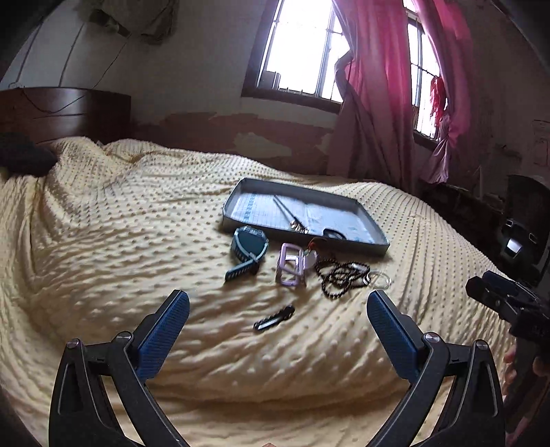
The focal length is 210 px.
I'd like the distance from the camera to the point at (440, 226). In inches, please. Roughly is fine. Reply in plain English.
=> The point at (440, 226) appears at a camera distance of 21 inches.
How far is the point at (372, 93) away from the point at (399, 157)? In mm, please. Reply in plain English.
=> The point at (372, 93) and the point at (399, 157) sit about 458 millimetres from each other.
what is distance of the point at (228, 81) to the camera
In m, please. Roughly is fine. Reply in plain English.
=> The range from the camera to the point at (228, 81) is 1.09 metres.
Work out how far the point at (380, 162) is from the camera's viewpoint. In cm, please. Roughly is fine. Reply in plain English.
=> From where the picture was taken, the point at (380, 162) is about 120 centimetres away.
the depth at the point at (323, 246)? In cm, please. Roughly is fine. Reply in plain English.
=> The point at (323, 246) lies at roughly 39 centimetres from the camera.
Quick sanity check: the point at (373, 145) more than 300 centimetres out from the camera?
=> No
